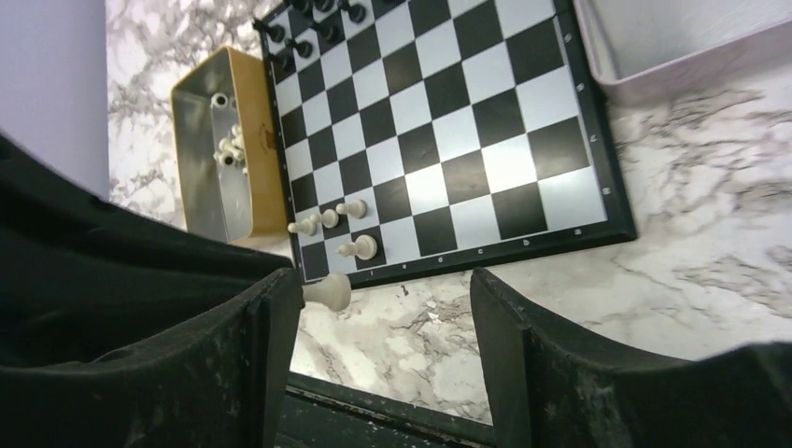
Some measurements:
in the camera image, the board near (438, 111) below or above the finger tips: above
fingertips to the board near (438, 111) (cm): 17.6
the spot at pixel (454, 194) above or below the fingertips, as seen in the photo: above
